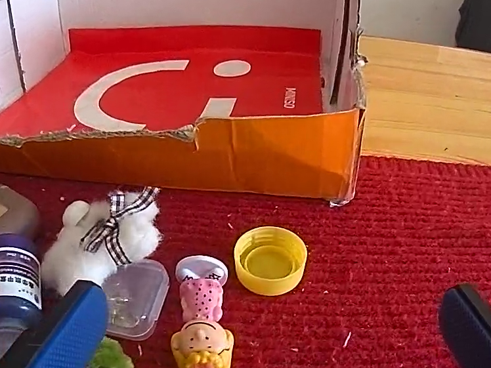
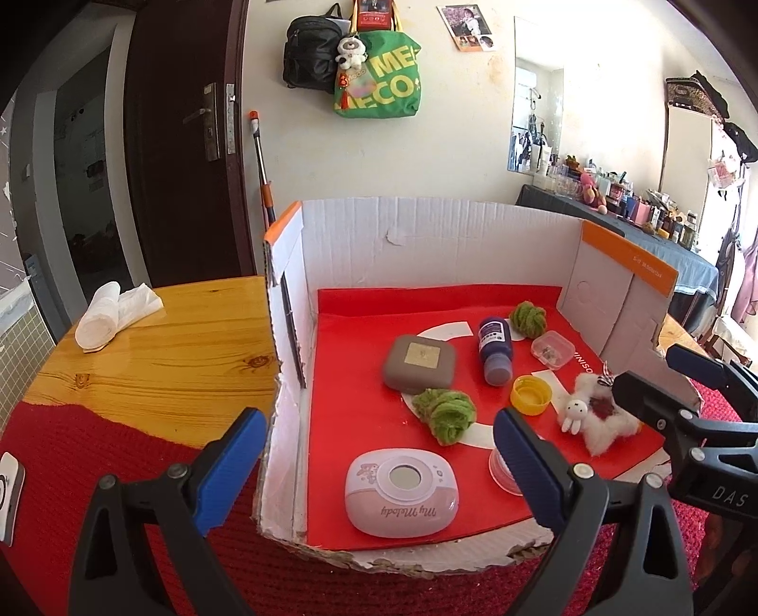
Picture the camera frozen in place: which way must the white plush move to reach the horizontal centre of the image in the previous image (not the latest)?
right
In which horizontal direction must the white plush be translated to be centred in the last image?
left
